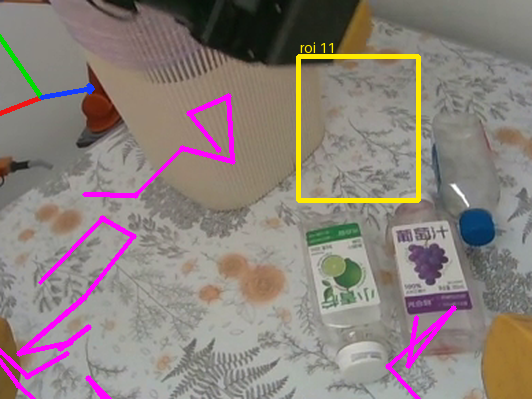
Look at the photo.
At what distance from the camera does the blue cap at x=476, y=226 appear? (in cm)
51 cm
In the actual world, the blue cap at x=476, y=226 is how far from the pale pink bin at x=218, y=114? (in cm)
26 cm
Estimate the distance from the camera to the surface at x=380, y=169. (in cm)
63 cm
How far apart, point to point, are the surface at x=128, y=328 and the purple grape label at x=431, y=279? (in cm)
30 cm
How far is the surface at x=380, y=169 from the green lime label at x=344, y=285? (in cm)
19 cm
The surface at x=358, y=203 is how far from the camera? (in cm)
60 cm
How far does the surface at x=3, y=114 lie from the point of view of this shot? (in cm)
74 cm
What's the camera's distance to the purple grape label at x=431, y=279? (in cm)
48 cm
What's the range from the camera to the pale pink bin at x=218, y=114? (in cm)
53 cm
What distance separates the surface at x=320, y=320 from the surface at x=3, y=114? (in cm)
54 cm
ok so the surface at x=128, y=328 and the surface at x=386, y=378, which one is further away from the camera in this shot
the surface at x=128, y=328
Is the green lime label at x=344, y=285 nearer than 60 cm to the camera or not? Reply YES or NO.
YES
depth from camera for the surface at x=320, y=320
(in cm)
49 cm
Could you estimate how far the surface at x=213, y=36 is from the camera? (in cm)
25 cm
